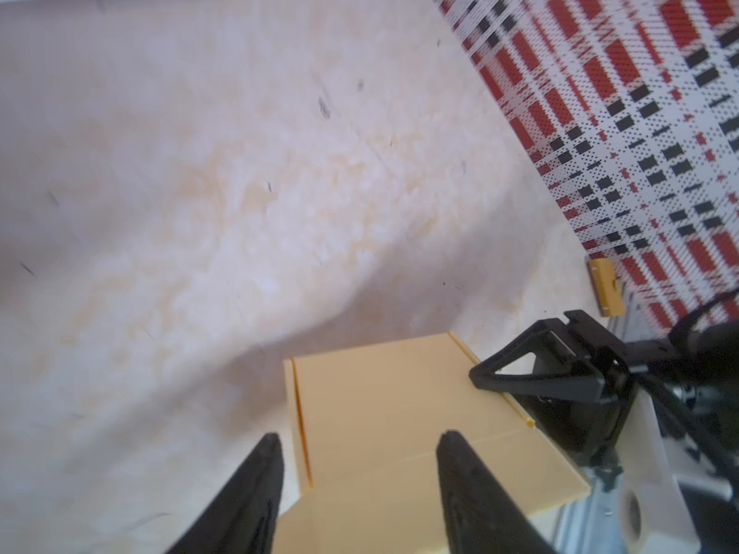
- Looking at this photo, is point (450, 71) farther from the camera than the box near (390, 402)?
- Yes.
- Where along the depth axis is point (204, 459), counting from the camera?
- Around 22.7 cm.
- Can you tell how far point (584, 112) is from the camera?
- Around 57.7 cm.
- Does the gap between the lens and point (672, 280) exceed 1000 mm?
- No.
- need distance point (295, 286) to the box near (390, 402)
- Around 13.7 cm.
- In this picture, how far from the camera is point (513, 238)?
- Around 50.7 cm.
